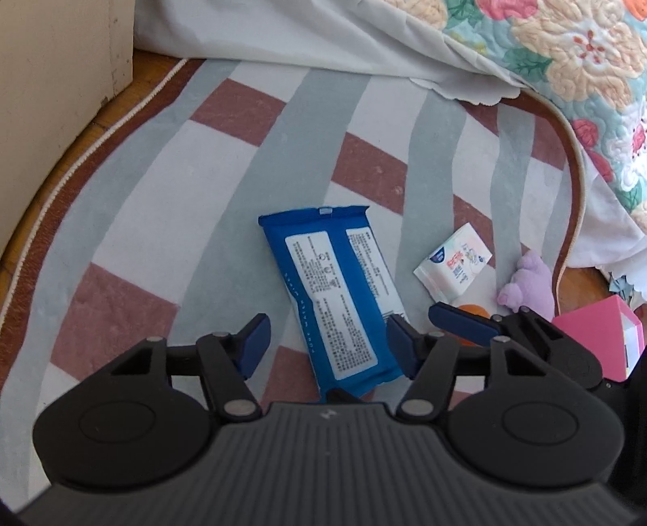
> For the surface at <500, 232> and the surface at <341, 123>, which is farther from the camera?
The surface at <500, 232>.
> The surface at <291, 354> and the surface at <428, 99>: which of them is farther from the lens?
The surface at <428, 99>.
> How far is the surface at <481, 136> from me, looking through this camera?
34.4 cm.
